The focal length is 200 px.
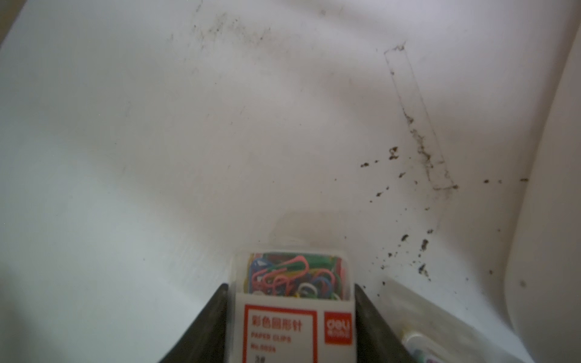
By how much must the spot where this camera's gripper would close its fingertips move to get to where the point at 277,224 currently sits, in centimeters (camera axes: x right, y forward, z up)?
(-0.7, 2.4, 2.7)

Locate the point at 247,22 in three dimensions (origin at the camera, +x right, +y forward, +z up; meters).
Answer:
(-0.029, 0.137, 0.100)

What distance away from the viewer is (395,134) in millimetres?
116

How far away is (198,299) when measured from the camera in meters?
0.120

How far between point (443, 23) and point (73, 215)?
0.853 ft

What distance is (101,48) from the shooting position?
5.95 inches

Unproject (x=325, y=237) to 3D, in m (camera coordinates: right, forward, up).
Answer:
(0.020, 0.115, -0.030)

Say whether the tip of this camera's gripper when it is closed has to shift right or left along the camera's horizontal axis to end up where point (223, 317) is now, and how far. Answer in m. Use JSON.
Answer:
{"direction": "left", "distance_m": 0.026}

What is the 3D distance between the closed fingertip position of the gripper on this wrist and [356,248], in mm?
44

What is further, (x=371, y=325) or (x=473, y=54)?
(x=473, y=54)

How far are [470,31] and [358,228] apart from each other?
0.124 metres

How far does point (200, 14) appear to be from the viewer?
14.2 cm

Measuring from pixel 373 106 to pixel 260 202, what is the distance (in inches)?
3.35

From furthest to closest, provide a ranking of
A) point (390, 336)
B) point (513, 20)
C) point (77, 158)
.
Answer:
point (77, 158) → point (513, 20) → point (390, 336)

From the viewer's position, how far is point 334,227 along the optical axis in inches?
4.52

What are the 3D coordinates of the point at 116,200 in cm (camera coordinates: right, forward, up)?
(-11.5, 13.4, -1.2)

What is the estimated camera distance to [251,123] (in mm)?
127

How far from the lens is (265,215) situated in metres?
0.120

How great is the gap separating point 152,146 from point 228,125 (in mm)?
54

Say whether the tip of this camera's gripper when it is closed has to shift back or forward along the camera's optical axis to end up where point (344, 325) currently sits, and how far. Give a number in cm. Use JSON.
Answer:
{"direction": "back", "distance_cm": 2.1}

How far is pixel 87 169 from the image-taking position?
14.0 cm

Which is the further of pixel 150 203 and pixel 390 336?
pixel 150 203

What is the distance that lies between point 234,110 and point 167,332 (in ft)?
0.433

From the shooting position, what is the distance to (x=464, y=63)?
0.115 m

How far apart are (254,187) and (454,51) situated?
0.452ft

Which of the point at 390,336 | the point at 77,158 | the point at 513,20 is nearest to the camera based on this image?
the point at 390,336
